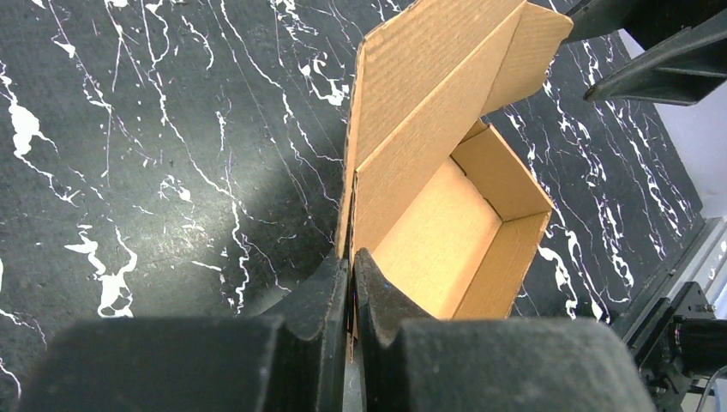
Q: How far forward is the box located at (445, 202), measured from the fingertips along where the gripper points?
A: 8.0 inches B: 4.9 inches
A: B: 4.9 inches
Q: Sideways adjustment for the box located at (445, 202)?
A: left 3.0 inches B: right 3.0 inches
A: B: right 3.0 inches
